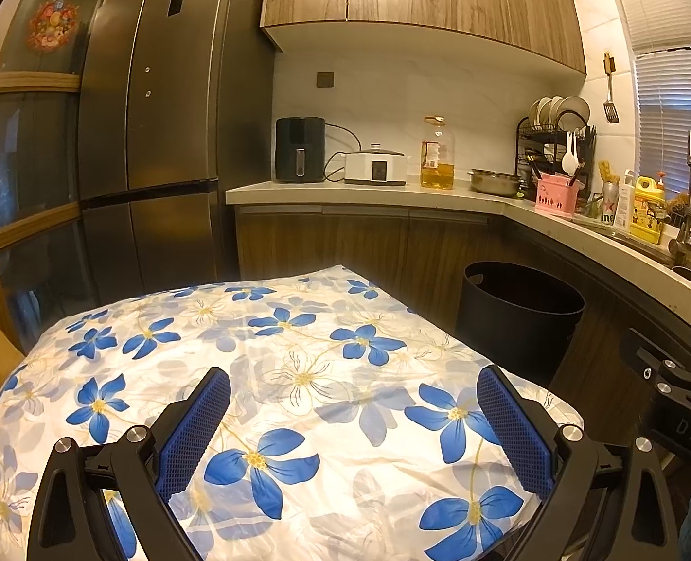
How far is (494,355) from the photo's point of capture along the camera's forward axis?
39.9 cm

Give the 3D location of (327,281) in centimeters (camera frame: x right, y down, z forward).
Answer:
(-4.1, 0.1, 66.0)

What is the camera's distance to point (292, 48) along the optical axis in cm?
120.3

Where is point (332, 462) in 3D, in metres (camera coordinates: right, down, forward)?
(-0.012, 0.162, 0.232)

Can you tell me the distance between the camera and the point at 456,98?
1292 millimetres

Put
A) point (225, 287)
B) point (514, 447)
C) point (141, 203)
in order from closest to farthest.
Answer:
point (514, 447) → point (225, 287) → point (141, 203)

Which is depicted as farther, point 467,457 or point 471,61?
point 471,61

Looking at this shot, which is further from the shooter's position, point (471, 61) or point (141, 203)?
point (471, 61)

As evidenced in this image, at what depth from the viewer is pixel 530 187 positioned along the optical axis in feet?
4.180

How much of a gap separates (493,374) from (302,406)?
242mm

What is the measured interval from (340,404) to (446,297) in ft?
2.928

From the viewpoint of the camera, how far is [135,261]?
0.956 m

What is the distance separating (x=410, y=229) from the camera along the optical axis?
1.012 m

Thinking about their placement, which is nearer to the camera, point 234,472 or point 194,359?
point 234,472

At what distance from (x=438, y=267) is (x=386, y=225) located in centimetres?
24.6

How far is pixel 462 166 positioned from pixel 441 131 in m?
0.312

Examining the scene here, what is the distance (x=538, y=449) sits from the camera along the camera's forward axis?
0.192ft

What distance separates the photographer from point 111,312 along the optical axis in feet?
1.492

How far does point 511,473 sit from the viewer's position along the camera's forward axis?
21.3 cm

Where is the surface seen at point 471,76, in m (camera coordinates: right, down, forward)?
(0.666, -1.103, 1.232)

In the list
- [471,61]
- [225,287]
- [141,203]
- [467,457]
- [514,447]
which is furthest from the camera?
[471,61]

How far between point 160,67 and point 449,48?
126.5 cm

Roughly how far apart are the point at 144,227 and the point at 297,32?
1060 mm
